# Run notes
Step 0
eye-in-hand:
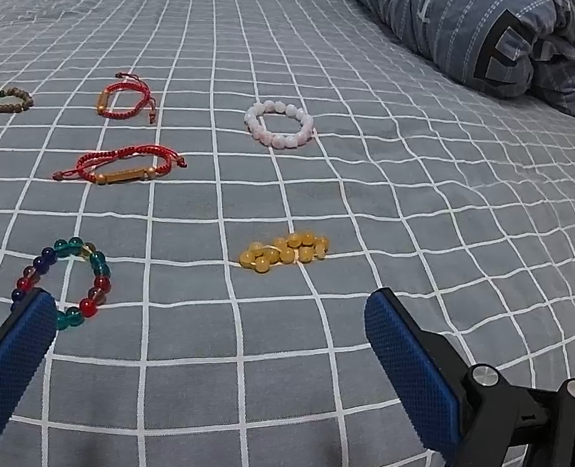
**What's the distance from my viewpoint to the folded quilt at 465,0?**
48.0 centimeters

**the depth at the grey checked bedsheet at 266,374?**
18.8 centimeters

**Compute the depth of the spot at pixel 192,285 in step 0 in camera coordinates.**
21.8 centimeters

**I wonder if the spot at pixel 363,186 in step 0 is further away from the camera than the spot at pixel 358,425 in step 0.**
yes

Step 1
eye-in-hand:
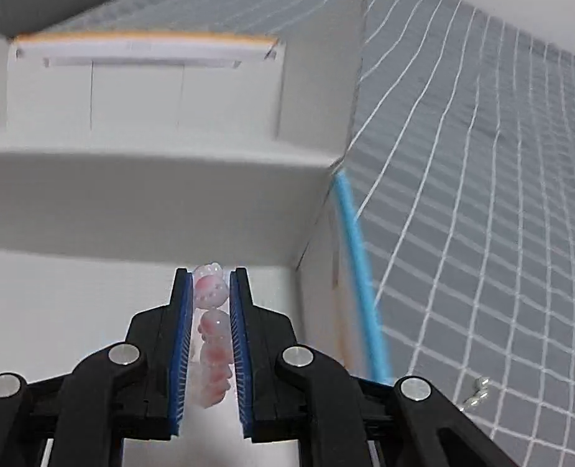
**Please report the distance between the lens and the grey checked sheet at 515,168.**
51.6 centimeters

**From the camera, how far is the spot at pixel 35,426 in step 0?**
13.7 centimeters

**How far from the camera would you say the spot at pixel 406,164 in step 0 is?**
35.0 centimeters

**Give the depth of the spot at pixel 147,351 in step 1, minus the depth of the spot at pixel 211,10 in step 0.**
-57.0 centimeters

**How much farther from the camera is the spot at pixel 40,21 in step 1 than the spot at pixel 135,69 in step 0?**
17.3 centimeters

